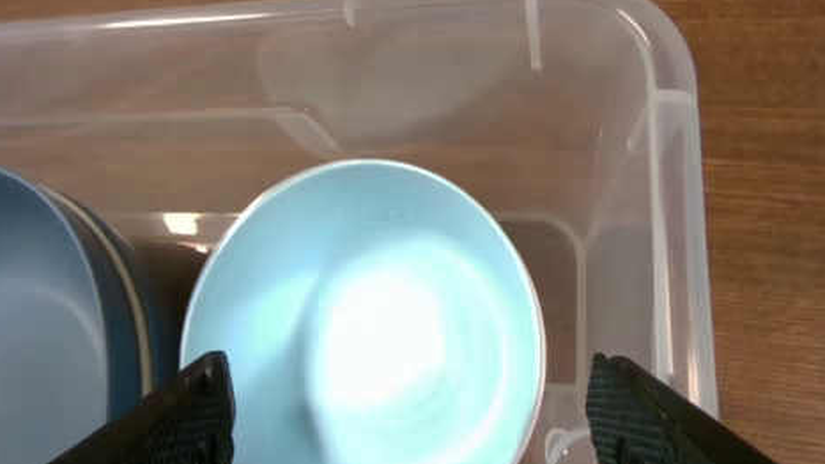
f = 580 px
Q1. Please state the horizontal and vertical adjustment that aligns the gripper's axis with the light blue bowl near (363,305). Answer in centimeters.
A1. To center the light blue bowl near (363,305) on the tool axis, the gripper moves 2.6cm to the left and 7.4cm down.

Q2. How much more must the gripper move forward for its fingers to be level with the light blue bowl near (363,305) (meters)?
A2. Around 0.115m forward.

